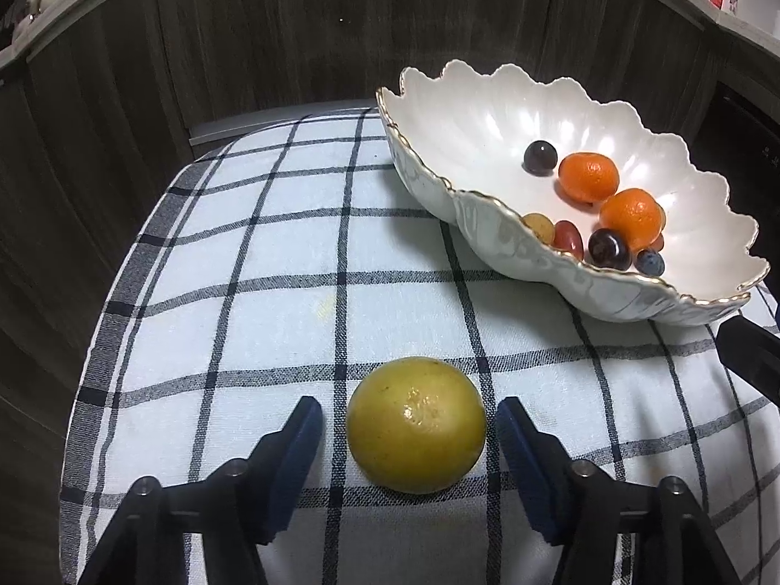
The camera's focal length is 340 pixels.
- the yellow-green fruit width across (centimetres): 4.3
